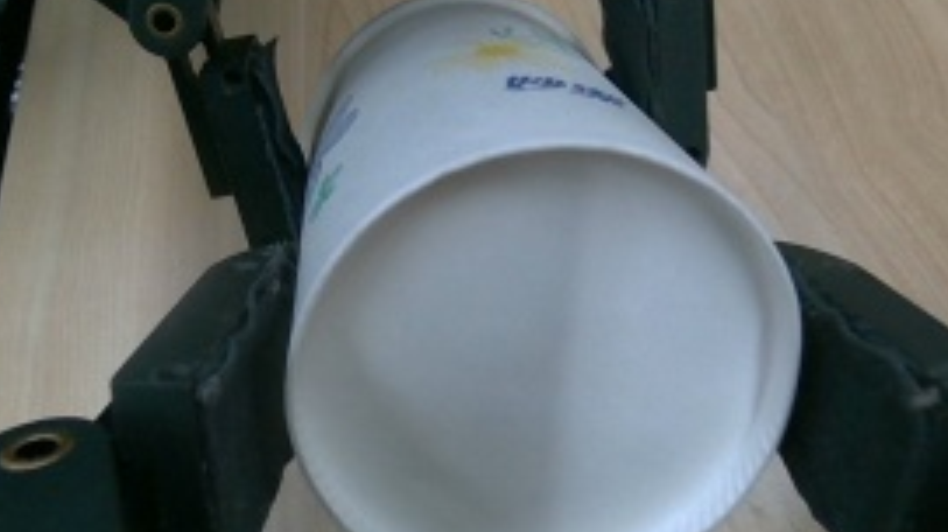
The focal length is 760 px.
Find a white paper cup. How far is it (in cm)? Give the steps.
Pixel: (543, 344)
Endpoints: (321, 495), (672, 143)
Span in pixels = sqrt((672 - 321)^2 + (495 - 143)^2) = 497 px
Real span: about 4.9 cm
Distance = focal length * real span / span in pixels = 760 * 4.9 / 497 = 7.5 cm
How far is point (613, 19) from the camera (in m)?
0.129
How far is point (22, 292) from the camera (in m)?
0.240
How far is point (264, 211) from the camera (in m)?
0.106
